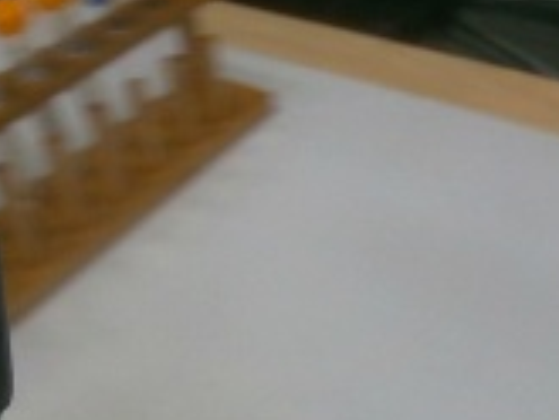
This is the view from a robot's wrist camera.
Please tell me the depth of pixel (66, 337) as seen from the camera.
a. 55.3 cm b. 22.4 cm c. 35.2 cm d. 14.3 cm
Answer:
c
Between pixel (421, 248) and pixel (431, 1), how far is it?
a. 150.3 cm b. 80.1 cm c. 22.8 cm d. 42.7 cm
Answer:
a
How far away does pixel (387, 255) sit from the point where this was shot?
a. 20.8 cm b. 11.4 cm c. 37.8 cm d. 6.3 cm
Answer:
c
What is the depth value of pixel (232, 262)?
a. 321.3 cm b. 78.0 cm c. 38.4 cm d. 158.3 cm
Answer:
c
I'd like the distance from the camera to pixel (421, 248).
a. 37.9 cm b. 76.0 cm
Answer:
a
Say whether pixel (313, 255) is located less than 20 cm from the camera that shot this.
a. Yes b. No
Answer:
b
